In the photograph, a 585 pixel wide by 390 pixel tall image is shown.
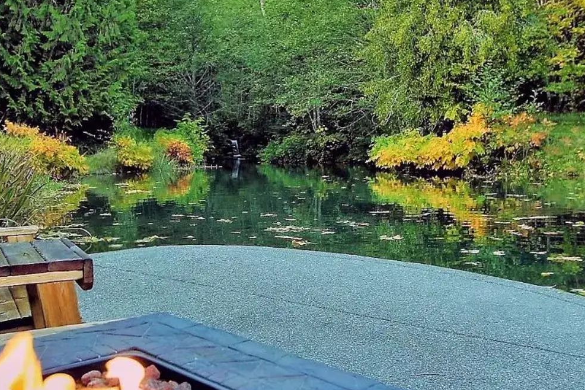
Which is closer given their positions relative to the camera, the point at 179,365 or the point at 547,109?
the point at 179,365

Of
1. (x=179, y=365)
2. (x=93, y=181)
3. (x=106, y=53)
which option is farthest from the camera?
(x=106, y=53)

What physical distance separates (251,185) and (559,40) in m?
9.77

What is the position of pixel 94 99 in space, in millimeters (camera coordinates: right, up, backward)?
(-4143, 2001, -14786)

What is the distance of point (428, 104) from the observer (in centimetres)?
1440

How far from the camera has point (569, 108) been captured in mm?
18746

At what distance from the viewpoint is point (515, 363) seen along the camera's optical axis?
9.94ft

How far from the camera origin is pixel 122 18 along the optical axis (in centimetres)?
1559

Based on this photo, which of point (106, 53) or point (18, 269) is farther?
point (106, 53)

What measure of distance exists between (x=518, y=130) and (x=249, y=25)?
9045 millimetres

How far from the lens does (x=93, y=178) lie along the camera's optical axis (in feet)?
43.1

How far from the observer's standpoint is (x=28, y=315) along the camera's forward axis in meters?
2.66

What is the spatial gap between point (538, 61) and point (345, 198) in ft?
25.8

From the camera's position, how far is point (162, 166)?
15.0m

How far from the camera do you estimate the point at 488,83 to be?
13624 millimetres

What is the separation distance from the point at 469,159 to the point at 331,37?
4684 mm

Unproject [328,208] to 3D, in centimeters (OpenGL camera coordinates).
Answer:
(45, -16, -946)

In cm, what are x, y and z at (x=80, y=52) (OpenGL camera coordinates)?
(-436, 294, -1448)

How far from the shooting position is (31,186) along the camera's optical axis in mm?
5704

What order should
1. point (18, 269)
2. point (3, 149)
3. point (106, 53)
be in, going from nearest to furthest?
point (18, 269)
point (3, 149)
point (106, 53)

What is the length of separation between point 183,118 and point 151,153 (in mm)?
5496

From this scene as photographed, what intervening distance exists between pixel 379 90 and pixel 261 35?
214 inches

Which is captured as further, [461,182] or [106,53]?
[106,53]
